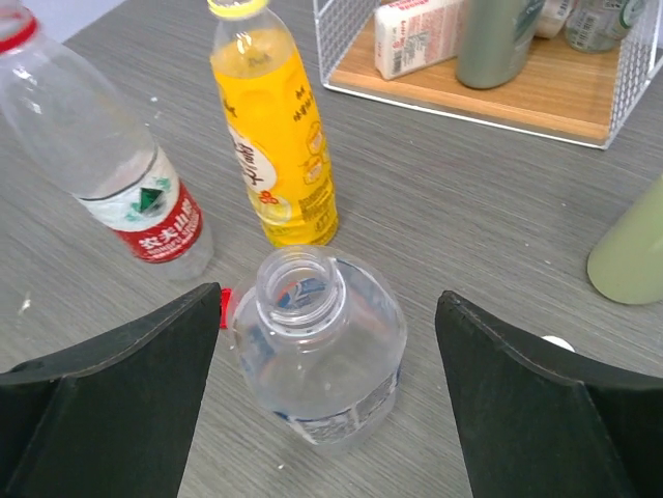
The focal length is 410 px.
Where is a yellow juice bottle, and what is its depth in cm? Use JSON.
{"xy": [275, 125], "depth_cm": 23.7}
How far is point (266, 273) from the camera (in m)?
0.141
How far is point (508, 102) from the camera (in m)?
0.413
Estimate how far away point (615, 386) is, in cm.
6.1
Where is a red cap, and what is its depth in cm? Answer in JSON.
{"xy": [24, 33], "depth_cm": 18.1}
